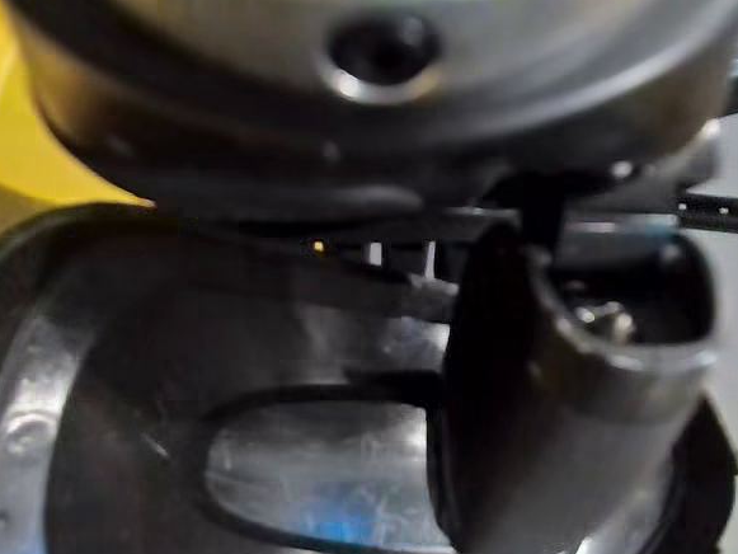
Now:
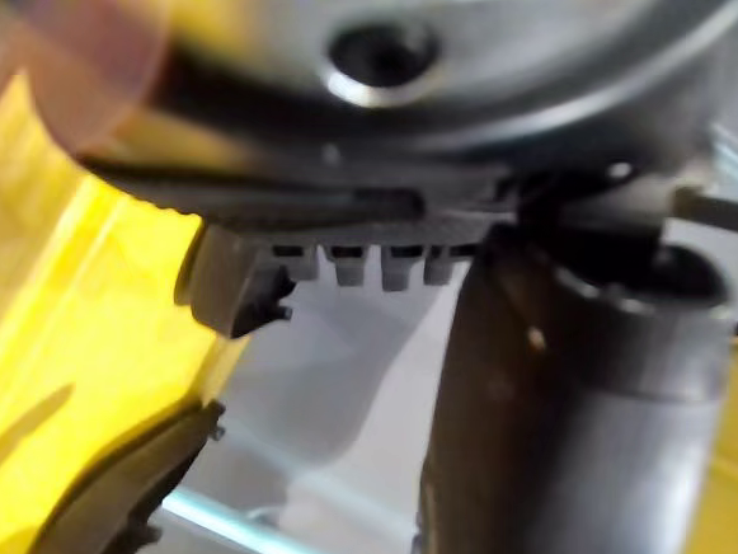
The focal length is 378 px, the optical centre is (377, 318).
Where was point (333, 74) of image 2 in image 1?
moved
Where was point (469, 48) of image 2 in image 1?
moved
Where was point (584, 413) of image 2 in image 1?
on the gripper
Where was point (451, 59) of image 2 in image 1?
moved
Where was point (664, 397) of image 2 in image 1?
moved
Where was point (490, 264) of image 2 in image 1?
on the gripper
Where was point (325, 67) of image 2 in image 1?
moved
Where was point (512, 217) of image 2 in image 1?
on the gripper
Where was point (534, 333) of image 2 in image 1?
on the gripper
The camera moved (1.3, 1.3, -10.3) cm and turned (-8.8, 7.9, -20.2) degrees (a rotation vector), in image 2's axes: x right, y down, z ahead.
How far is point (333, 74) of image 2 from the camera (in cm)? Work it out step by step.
Match in image 1: it moved, so can't triangulate
Depth by eye ≈ 4.6 cm
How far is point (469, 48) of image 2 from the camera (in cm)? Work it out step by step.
Match in image 1: it moved, so can't triangulate
Depth by eye ≈ 4.4 cm
